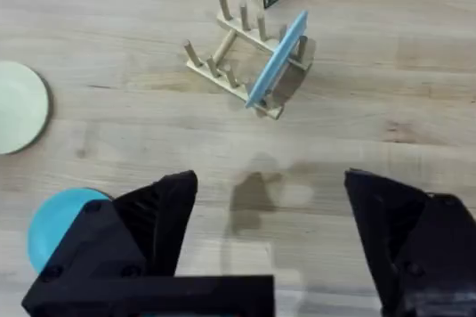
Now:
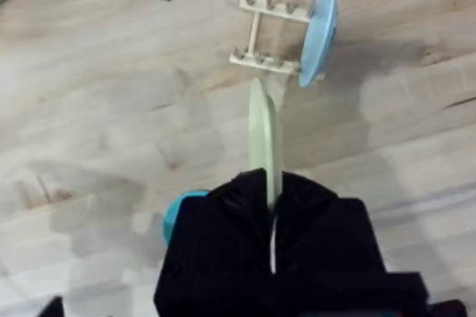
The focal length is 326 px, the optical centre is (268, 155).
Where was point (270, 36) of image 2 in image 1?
[239, 56]
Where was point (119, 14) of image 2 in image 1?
out of view
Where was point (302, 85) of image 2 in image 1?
[244, 103]
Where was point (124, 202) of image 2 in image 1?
[6, 175]
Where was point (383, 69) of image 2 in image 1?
[343, 129]
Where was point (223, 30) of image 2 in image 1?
[194, 36]
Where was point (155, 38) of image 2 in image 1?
[123, 19]
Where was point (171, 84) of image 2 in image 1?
[118, 67]
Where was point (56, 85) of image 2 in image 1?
[1, 27]
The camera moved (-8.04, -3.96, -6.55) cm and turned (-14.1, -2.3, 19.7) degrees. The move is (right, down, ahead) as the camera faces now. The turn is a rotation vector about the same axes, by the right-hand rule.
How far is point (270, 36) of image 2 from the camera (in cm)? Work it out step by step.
In image 1: (239, 56)
Lens distortion: small
Without the rotation = (239, 56) rotated by (14.1, 2.3, -19.7) degrees = (200, -22)
Shift in x = 200 - 270 = -70 px
Pixels from centre = 200 - 268 = -68 px
Depth = (focal length * move right - pixels from centre * move ahead) / shift = (326 * (-8.04) - (-68) * (-6.55)) / (-70) = (-2621.04 - 445.4) / (-70) = -3066.44 / (-70) = 43.8 cm
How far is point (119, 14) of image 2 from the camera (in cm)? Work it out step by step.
In image 1: out of view, so can't triangulate
Depth by eye: about 43.9 cm
